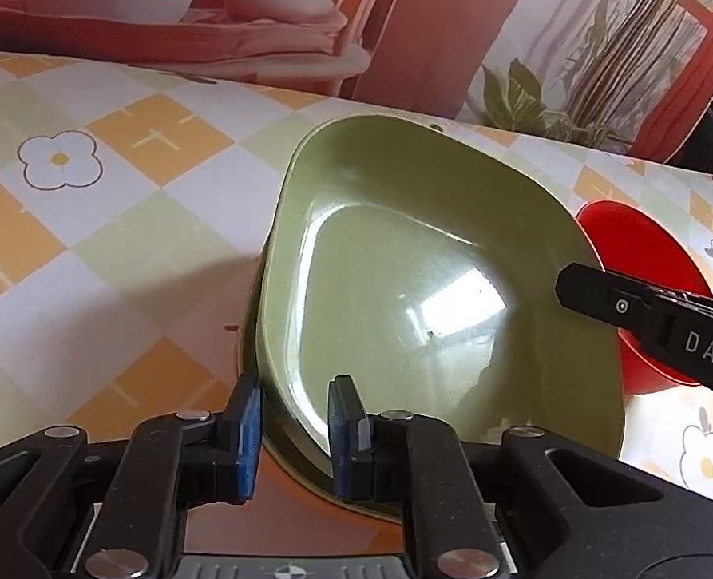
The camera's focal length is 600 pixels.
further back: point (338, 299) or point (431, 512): point (338, 299)
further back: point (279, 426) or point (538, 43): point (538, 43)
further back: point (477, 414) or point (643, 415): point (643, 415)
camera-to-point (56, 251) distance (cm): 22.3
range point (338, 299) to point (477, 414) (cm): 6.3
